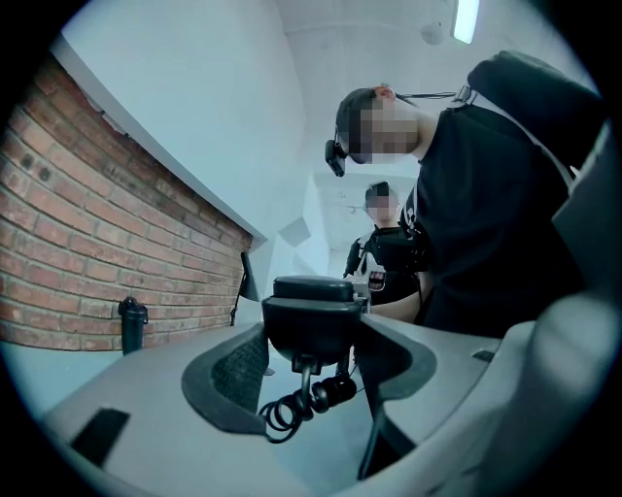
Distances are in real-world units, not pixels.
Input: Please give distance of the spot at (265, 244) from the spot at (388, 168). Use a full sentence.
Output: Going straight from the spot at (265, 244) to the spot at (388, 168) covers 1.224 m.
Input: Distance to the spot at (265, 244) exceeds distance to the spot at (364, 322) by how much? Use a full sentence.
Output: From the camera, the spot at (265, 244) is more distant than the spot at (364, 322) by 0.905 m.
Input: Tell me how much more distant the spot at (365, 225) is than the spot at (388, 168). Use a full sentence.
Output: The front-to-back separation from the spot at (388, 168) back to the spot at (365, 225) is 2.737 m.
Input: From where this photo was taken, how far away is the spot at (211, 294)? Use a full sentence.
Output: Judging by eye, the spot at (211, 294) is 0.667 m from the camera.
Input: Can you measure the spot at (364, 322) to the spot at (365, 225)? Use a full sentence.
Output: A string stretched from the spot at (364, 322) to the spot at (365, 225) would measure 4.131 m.
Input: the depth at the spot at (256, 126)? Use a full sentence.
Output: The range from the camera to the spot at (256, 126) is 0.651 m.
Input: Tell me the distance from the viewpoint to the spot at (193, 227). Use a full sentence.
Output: The distance from the camera to the spot at (193, 227) comes out to 0.542 m.
